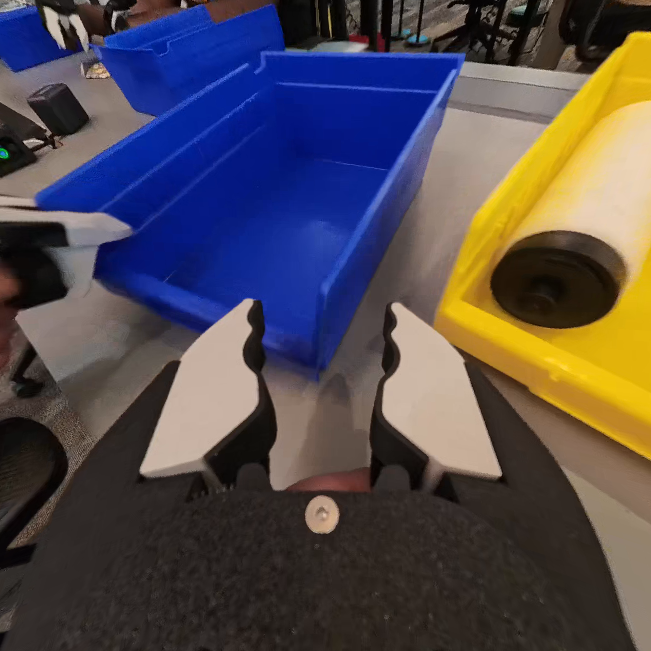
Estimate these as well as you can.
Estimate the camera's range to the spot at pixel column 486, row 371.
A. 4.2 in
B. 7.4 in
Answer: B.
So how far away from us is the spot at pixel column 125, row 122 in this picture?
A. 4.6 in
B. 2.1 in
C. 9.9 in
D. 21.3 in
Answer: D.
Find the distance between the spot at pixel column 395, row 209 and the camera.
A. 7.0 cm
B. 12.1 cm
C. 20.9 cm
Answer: C.
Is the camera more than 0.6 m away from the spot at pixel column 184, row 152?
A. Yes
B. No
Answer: B.
